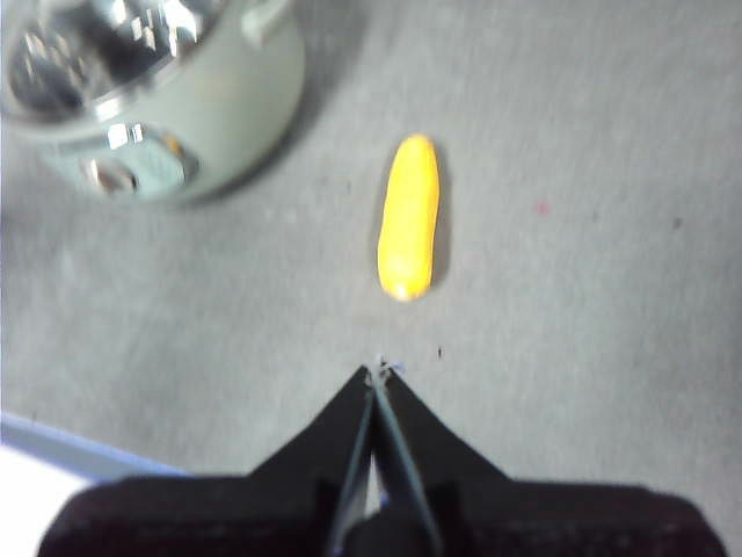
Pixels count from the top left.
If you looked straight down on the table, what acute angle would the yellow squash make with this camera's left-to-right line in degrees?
83°.
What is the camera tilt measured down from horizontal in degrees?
64°.
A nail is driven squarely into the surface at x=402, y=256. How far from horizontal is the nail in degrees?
83°.
